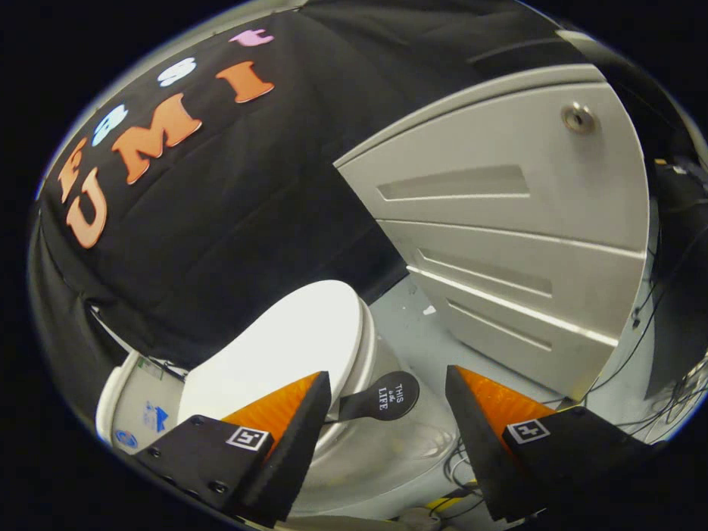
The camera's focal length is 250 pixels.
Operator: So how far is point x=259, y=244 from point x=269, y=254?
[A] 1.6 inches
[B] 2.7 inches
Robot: B
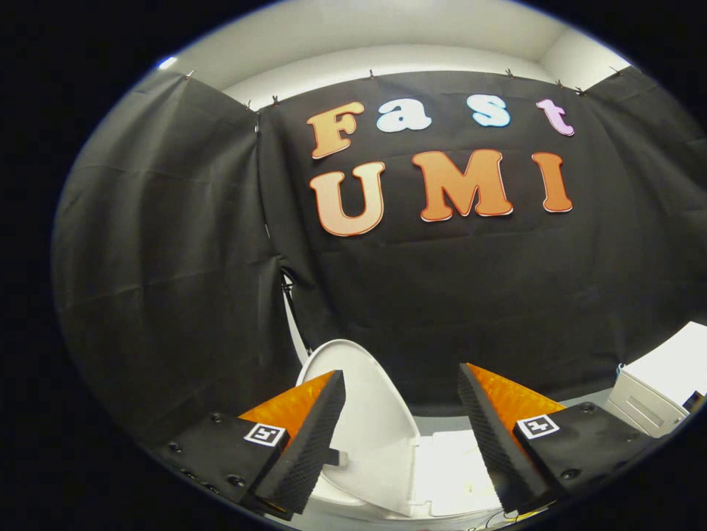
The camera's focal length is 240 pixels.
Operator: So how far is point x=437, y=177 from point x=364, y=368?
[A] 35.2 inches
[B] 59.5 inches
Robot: A
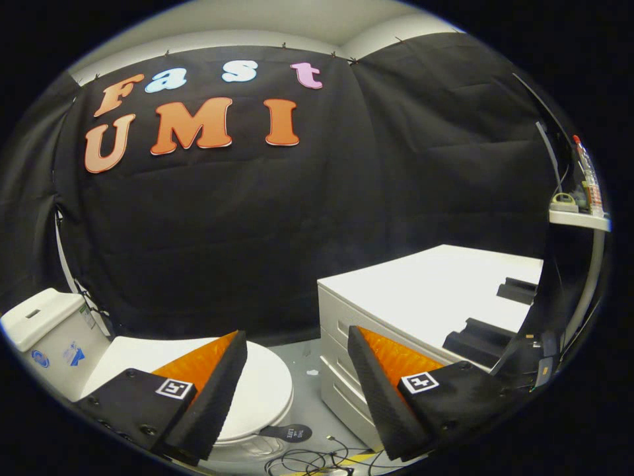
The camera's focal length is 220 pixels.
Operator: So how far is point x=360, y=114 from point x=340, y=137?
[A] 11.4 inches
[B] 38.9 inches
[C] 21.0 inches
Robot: A
